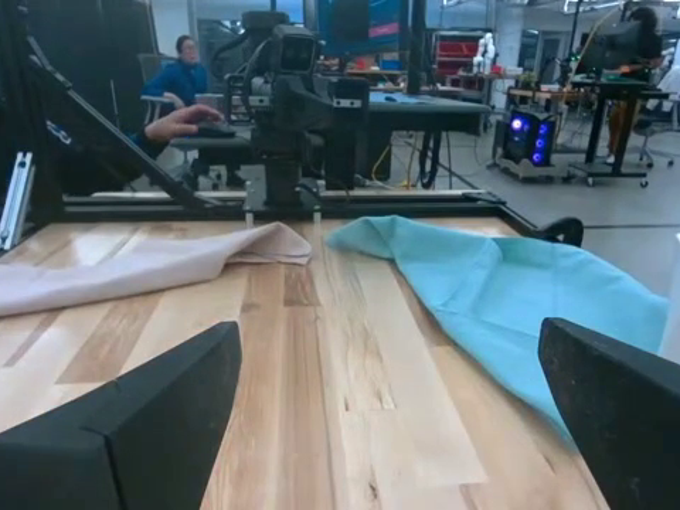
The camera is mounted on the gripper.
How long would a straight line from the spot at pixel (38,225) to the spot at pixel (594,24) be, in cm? 511.2 centimetres
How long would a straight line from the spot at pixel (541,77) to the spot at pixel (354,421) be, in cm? 539.9 centimetres
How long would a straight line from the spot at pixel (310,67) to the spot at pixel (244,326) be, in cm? 33.6 centimetres
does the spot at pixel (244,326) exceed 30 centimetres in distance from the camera yes
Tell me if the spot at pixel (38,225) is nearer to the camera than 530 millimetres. no
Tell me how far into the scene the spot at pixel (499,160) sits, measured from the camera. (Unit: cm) 513.5 centimetres
